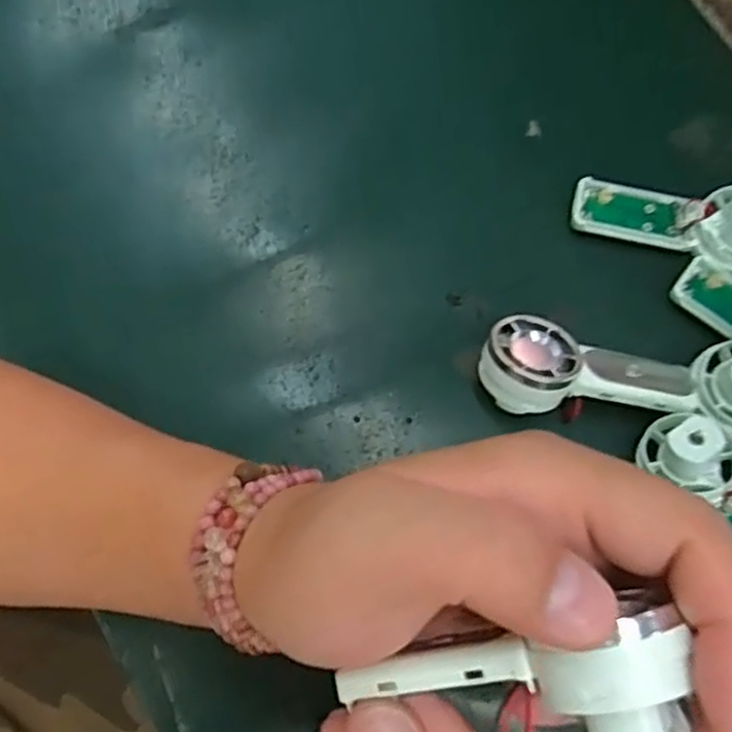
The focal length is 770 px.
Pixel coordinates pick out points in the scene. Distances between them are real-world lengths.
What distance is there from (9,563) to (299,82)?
25.3 cm

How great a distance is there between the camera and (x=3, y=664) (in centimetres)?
41.7

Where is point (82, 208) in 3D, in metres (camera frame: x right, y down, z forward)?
(-0.135, -0.075, 0.372)

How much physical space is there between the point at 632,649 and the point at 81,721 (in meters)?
0.361

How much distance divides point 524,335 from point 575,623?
180mm

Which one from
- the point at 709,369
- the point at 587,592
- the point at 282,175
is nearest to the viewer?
the point at 587,592

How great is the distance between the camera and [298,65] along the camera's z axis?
0.383 metres

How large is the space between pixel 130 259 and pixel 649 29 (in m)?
0.289

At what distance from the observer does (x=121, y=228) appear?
370 mm

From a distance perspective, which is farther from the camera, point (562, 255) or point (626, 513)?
point (562, 255)

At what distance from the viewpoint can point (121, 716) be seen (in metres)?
0.435

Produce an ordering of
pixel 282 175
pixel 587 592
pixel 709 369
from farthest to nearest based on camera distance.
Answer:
pixel 282 175
pixel 709 369
pixel 587 592

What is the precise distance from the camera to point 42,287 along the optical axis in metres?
0.361

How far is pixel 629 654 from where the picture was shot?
16.5 centimetres

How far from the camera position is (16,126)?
0.387 meters

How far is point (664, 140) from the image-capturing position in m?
0.379

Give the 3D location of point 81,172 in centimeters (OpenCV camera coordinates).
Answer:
(-13.7, -9.3, 37.6)

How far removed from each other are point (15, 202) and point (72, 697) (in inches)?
10.51

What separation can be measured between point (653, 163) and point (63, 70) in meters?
0.299

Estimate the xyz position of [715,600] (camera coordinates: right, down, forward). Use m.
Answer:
(0.075, 0.051, 0.162)

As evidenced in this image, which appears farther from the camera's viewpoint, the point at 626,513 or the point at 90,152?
the point at 90,152

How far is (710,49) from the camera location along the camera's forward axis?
39.6cm
